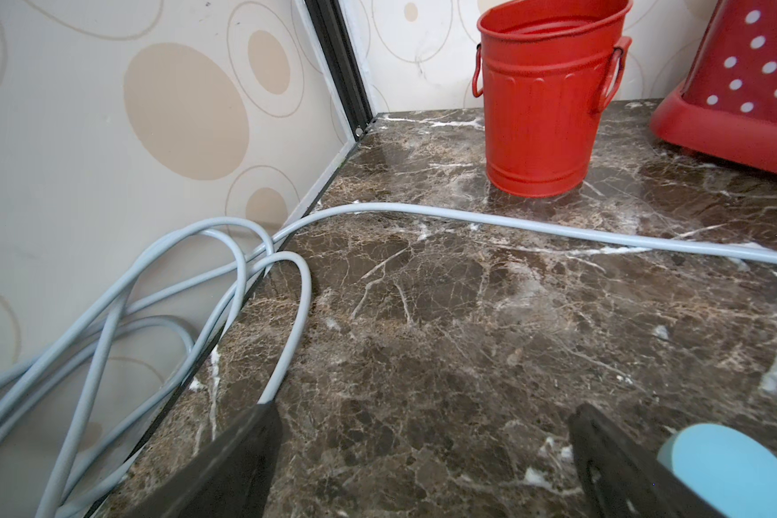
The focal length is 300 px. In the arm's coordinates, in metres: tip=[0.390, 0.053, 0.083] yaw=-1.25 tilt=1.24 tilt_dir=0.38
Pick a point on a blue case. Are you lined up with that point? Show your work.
Blue case: pixel (734, 474)
Spot straight below the gripper: (450, 469)
Error right in the picture ≈ 0.111 m
Error up in the picture ≈ -0.009 m
Picture right, in the arm's axes = (cos(yaw), sin(yaw)) = (cos(-1.25), sin(-1.25)) = (0.315, -0.949)
Picture up, in the arm's axes = (-sin(yaw), cos(yaw)) = (0.949, 0.315)
Move = error right × picture right + error up × picture up = 0.111 × (0.315, -0.949) + (-0.009) × (0.949, 0.315) = (0.026, -0.108) m
Goal = tip + move = (0.390, 0.053) + (0.026, -0.108) = (0.416, -0.055) m
Distance to move = √(0.026² + (-0.108)²) = 0.111 m
Lined up (within 0.02 m)? 0.111 ≥ 0.02, so no
